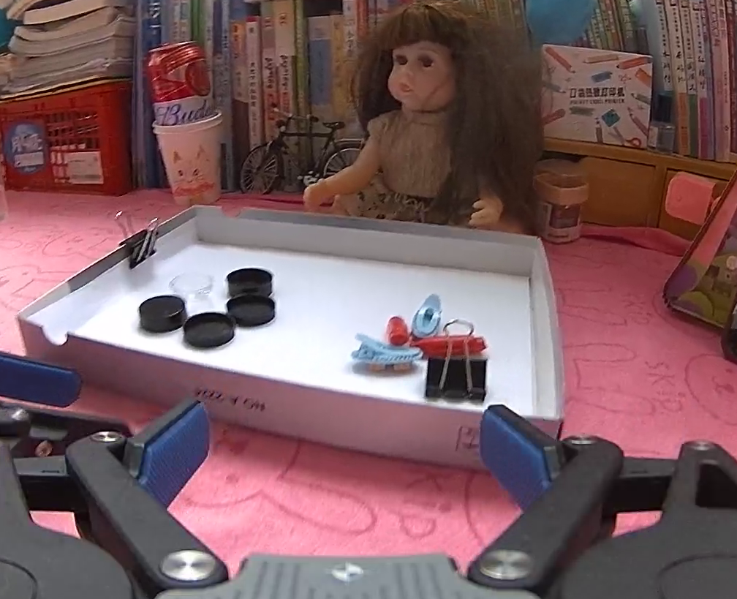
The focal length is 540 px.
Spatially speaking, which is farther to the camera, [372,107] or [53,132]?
[53,132]

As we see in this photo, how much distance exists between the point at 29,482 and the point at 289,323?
0.908ft

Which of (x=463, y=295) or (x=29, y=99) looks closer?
(x=463, y=295)

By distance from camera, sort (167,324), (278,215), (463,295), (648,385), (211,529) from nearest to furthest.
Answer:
(211,529)
(648,385)
(167,324)
(463,295)
(278,215)

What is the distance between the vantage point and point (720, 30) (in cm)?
43.2

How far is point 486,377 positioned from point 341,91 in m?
0.412

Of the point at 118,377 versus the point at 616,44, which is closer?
the point at 118,377

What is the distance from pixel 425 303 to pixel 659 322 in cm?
18.0

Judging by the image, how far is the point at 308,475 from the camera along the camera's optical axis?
234 millimetres

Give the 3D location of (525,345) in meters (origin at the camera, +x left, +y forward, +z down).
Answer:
(-0.098, 0.332, 0.029)

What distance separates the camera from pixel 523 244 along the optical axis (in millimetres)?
413

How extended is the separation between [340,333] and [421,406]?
0.412ft

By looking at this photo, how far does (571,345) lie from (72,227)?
19.76 inches

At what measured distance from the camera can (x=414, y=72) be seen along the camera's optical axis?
43.9 centimetres

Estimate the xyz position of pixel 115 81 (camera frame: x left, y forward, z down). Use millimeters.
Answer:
(309, 577, -265)

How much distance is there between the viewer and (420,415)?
22.8cm

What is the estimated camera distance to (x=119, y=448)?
3.59 inches

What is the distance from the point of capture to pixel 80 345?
263 millimetres

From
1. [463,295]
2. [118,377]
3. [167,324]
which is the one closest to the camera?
[118,377]

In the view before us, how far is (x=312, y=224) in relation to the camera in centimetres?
44.9

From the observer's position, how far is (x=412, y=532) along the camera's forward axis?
206 mm

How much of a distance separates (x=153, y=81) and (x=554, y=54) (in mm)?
416

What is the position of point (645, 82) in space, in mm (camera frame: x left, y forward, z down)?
(-280, 466, -214)
